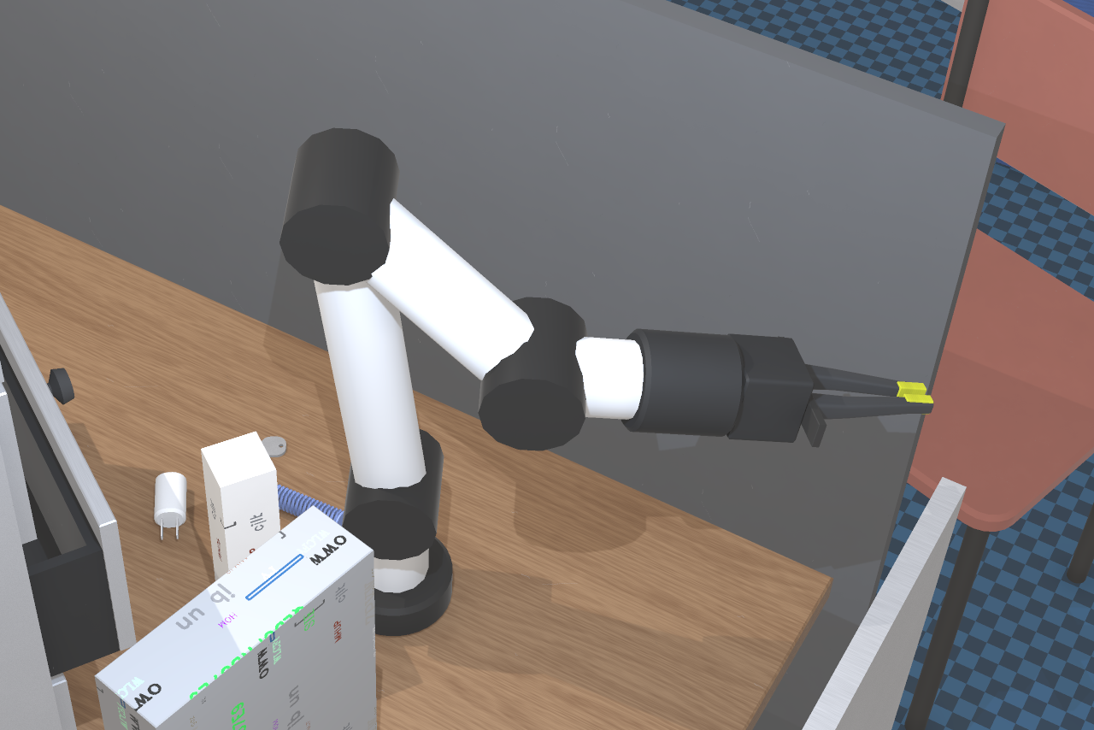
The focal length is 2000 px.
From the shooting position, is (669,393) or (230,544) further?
(230,544)

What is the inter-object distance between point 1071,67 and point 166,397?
124.7 centimetres

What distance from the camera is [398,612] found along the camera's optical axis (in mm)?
1592

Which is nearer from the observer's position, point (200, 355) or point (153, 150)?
point (200, 355)

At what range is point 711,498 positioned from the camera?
190.6 centimetres

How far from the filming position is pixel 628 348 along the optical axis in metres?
1.380

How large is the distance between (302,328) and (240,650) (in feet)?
2.709

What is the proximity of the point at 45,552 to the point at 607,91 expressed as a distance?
0.580m

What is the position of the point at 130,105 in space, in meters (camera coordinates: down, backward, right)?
(-0.255, -1.969, -0.410)

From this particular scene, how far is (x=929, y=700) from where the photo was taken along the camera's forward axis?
2.637 metres

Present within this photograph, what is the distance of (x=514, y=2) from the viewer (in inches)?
64.32

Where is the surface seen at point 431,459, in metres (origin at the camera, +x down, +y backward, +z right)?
(0.073, -1.552, -0.090)

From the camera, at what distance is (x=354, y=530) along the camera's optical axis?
60.23 inches

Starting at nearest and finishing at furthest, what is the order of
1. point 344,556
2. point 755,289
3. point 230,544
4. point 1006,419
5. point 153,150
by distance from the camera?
1. point 344,556
2. point 230,544
3. point 755,289
4. point 153,150
5. point 1006,419

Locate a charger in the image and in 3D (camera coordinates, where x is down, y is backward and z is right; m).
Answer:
(170, 501), at (0.114, -1.670, -0.314)

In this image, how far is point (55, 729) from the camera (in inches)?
55.75

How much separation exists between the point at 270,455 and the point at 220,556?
0.209m

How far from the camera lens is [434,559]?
162.9 cm
